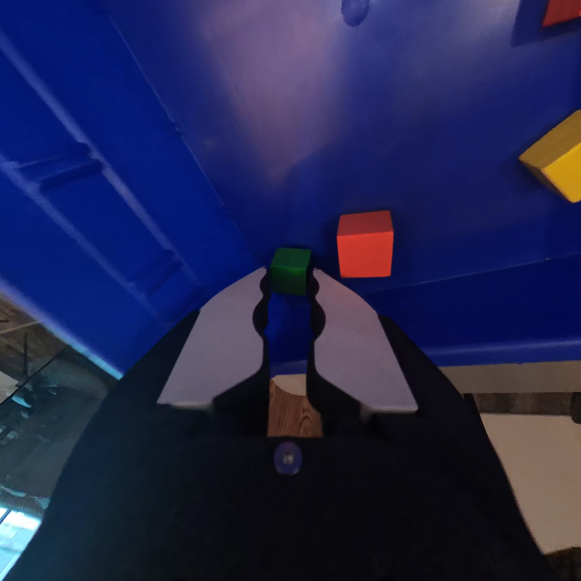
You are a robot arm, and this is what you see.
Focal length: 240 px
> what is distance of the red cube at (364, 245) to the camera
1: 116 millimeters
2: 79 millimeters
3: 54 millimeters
1
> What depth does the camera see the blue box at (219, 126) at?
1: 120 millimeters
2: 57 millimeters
1
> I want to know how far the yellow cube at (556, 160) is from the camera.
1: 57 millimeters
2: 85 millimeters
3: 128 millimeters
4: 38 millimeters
2
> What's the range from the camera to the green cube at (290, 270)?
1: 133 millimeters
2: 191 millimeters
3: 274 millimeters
1
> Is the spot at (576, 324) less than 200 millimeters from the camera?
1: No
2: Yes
2
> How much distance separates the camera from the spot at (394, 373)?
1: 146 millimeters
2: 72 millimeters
2
